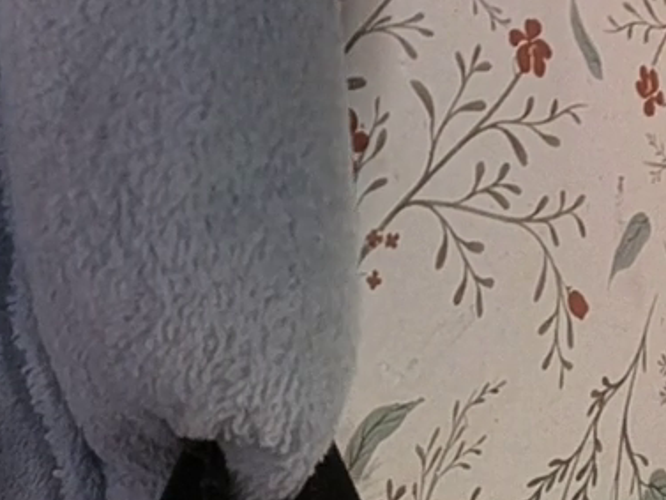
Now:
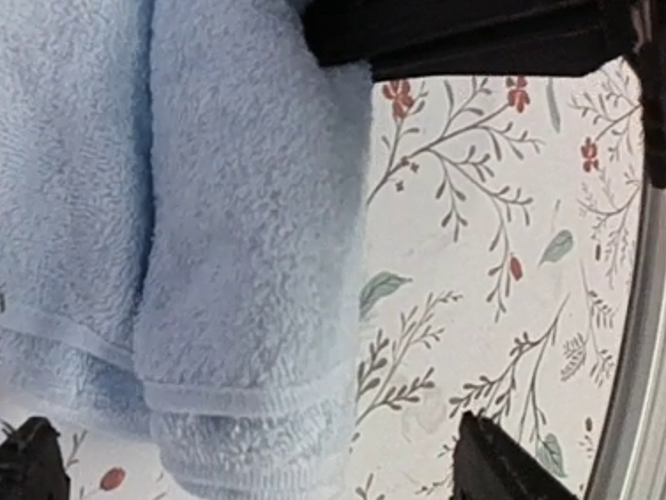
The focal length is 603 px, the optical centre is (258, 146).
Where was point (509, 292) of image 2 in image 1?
[573, 340]
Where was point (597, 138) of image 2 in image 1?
[655, 60]
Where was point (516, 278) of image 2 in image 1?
[580, 316]
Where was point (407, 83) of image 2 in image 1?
[351, 114]
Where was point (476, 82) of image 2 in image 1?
[463, 61]
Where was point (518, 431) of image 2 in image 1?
[613, 494]
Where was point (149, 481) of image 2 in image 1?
out of view
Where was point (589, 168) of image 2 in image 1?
[652, 110]
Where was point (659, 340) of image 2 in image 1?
out of view
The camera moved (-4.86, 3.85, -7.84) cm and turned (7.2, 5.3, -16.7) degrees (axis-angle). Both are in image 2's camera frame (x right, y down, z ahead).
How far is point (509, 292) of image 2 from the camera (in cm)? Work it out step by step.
In image 1: (573, 340)
Lens distortion: too large to triangulate
Depth: about 23.1 cm
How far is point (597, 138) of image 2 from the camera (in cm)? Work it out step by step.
In image 1: (655, 60)
Lens distortion: too large to triangulate
Depth: about 28.2 cm
